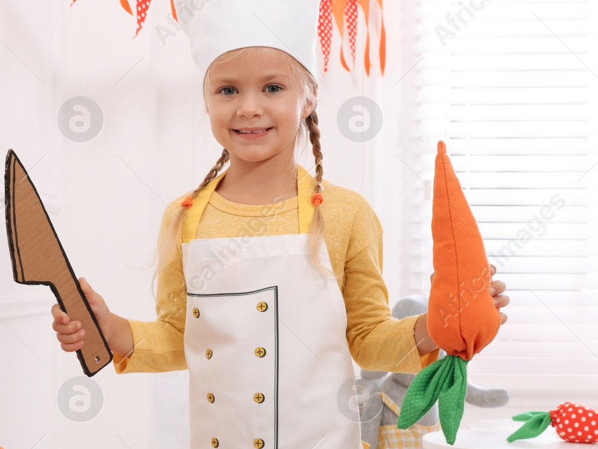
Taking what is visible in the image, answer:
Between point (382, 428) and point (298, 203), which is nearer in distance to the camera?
point (298, 203)

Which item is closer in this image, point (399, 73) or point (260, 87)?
point (260, 87)

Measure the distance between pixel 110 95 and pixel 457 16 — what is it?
108cm

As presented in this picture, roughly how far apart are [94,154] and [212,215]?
1168 millimetres

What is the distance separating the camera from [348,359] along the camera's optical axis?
1019 mm

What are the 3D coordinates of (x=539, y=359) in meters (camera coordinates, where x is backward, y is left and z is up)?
(-2.37, -0.72, -0.41)

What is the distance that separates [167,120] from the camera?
2260 millimetres

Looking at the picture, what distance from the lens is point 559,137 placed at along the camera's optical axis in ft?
7.88

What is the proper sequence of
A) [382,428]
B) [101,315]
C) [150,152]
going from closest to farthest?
[101,315] → [382,428] → [150,152]

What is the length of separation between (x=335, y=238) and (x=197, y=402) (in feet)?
0.94

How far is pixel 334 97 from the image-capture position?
2.33 meters

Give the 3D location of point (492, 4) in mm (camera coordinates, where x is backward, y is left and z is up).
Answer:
(-2423, -583, 666)

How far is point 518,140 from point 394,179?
1.26ft

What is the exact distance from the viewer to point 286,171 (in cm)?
108

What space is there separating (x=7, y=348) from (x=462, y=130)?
1.49 metres

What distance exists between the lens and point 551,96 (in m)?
2.41

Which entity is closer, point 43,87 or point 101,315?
point 101,315

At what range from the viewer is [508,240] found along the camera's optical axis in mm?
2380

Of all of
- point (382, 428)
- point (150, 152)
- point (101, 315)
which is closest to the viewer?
point (101, 315)

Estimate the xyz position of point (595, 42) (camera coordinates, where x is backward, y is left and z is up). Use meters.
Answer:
(-2.42, -0.88, 0.54)

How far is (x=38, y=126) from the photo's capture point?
6.25 feet

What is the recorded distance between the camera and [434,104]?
241cm

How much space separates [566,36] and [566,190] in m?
0.46
